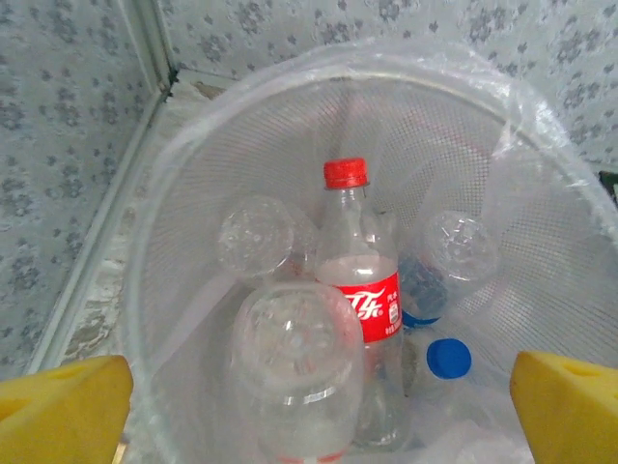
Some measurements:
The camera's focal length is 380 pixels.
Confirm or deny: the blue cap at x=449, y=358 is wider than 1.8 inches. no
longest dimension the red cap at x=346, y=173 around 1 inch
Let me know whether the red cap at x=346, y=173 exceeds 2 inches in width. no
